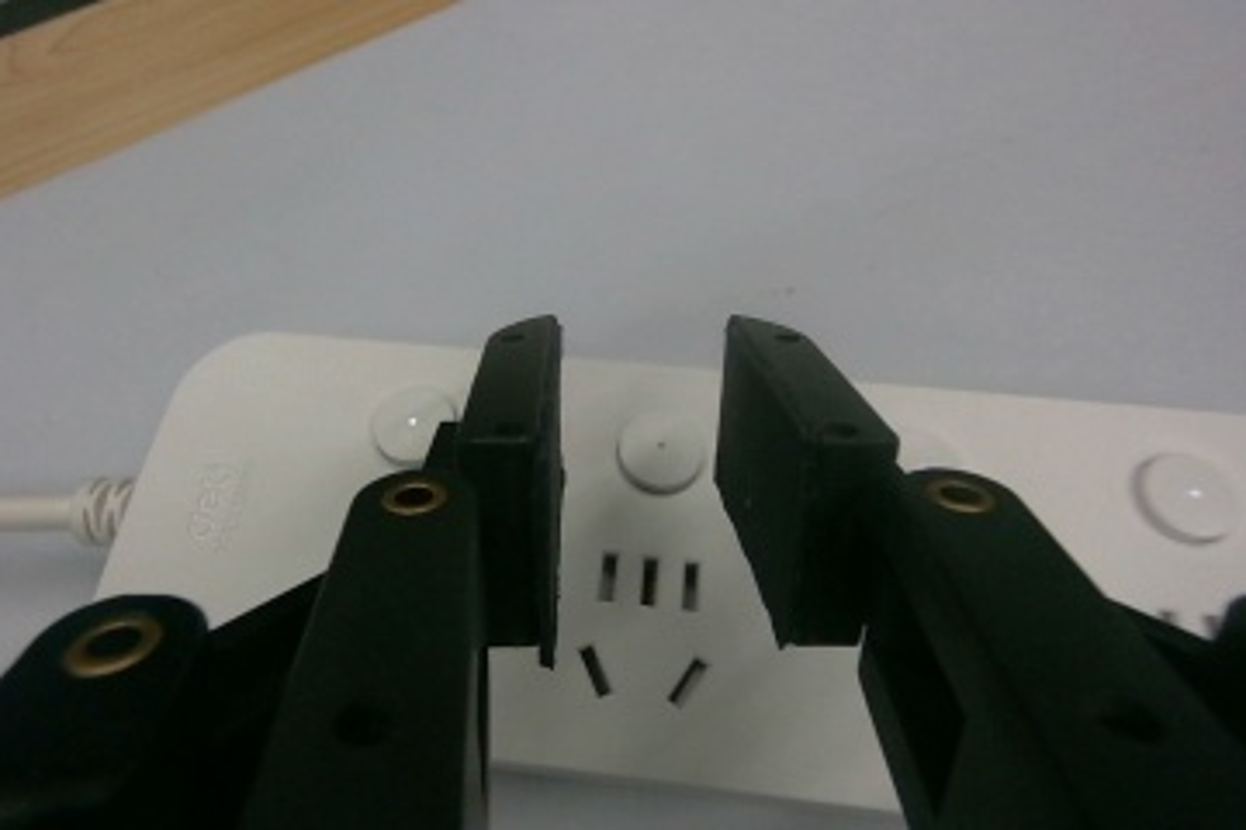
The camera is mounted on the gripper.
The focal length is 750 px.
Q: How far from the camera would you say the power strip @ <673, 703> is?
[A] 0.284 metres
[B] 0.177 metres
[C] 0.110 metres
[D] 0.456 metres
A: C
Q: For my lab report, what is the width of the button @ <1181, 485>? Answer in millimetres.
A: 16 millimetres
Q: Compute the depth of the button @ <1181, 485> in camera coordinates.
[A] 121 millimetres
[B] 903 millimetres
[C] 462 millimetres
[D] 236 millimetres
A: A
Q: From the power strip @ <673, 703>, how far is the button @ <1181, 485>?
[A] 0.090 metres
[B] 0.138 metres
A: A
